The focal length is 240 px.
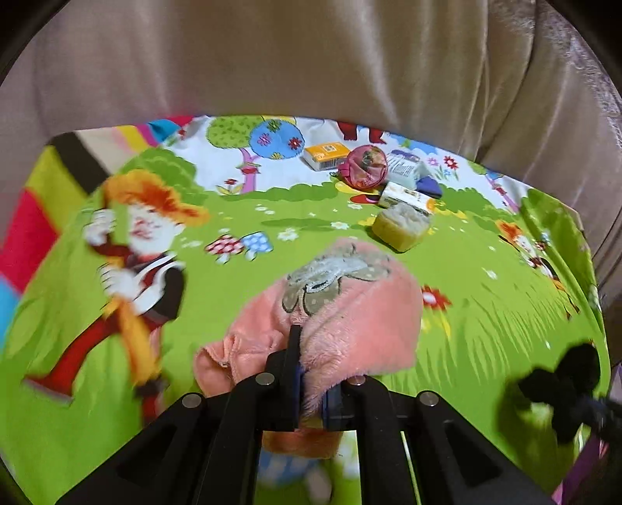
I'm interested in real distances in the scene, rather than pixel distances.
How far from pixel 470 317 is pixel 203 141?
18.51 inches

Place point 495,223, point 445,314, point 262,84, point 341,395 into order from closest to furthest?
point 341,395 → point 445,314 → point 262,84 → point 495,223

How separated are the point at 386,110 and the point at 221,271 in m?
0.425

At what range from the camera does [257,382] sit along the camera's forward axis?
0.076 m

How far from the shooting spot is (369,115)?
38.8 cm

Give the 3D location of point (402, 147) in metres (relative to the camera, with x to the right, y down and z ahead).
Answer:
(0.202, -0.257, 0.433)

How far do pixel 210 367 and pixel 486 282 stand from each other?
0.294 meters

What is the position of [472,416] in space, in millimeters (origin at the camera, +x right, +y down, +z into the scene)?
(126, 112, 122)

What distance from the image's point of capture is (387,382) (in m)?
0.145

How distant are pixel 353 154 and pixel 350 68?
0.167m

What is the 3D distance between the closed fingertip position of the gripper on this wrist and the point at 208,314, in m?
0.084

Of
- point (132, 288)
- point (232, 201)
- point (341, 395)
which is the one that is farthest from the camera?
point (232, 201)

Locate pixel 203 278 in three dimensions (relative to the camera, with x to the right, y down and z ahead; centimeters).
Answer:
(-8.9, 0.9, 19.2)

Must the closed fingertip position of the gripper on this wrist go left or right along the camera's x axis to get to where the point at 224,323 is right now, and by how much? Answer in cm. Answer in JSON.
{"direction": "left", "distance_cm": 6.0}

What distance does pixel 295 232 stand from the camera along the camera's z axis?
250 millimetres

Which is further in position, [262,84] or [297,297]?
[262,84]

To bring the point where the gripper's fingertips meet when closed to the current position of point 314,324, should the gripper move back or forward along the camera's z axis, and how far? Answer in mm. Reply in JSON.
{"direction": "back", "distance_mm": 26}

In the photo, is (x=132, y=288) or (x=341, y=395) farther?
(x=132, y=288)

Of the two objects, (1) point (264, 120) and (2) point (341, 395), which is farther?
(1) point (264, 120)

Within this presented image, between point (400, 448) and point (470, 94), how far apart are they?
579 millimetres

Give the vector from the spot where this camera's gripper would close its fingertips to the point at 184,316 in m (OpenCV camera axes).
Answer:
(-0.094, 0.002, 0.034)

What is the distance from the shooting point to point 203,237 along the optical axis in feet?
0.752

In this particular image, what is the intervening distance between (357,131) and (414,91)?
14.9 centimetres

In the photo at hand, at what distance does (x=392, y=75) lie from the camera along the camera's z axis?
0.306 meters

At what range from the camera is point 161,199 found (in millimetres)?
231

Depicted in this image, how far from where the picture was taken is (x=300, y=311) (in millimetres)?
114

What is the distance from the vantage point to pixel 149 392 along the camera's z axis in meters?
0.117
